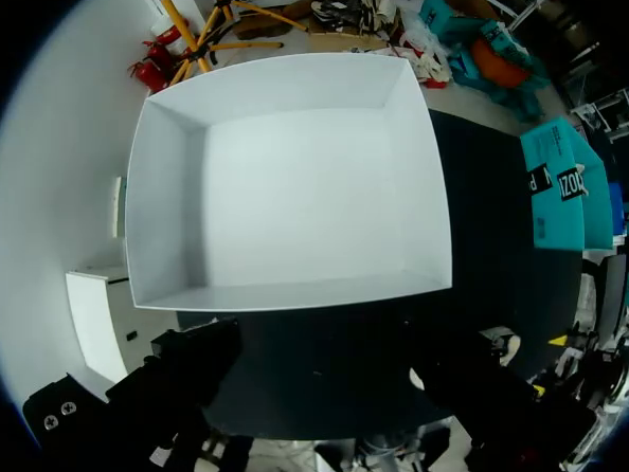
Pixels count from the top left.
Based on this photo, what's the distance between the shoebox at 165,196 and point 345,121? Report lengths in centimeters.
Roughly 32.0 centimeters.

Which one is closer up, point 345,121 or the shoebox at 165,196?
It's the shoebox at 165,196.

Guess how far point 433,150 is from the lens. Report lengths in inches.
Looks like 8.1 inches.

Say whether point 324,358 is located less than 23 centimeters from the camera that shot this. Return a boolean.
false

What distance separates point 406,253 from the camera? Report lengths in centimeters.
That's 32.5 centimeters.

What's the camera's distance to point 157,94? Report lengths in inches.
Its depth is about 8.4 inches.

